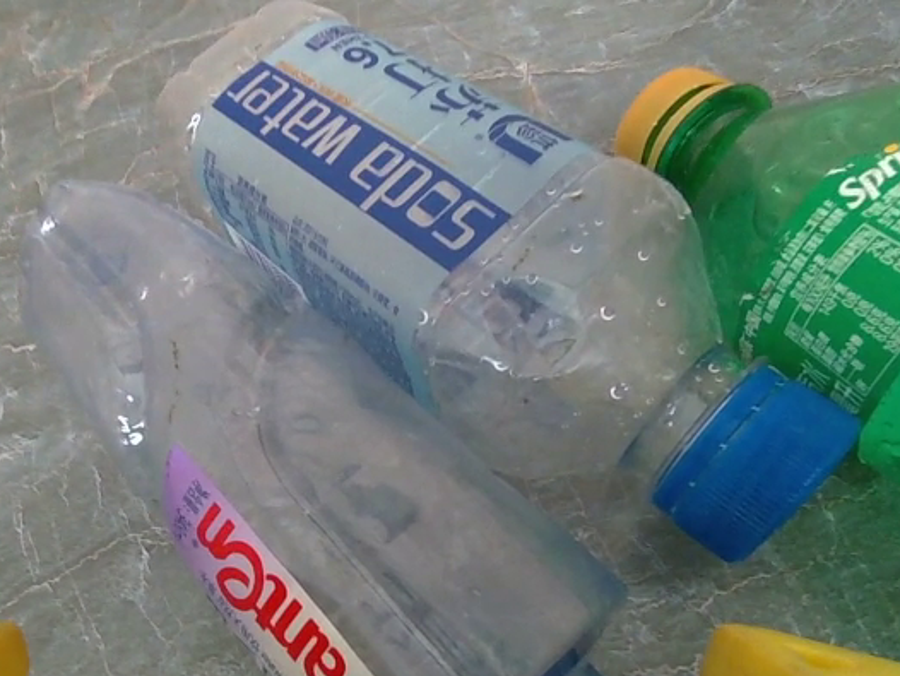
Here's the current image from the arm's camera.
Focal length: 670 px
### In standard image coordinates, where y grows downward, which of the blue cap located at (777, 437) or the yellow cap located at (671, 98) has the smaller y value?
the yellow cap

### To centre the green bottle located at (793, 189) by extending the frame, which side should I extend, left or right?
right

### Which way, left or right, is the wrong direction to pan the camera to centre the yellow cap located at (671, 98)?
left

